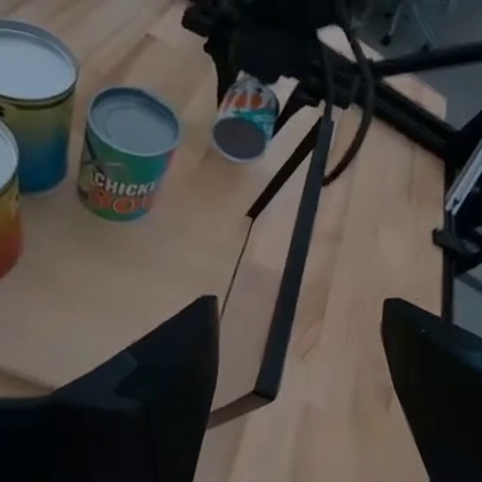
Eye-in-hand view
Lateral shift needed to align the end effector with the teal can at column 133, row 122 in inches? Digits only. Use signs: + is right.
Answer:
-4.2
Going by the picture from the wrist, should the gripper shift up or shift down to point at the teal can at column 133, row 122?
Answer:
up
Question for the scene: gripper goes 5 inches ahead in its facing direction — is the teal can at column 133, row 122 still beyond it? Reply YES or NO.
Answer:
YES
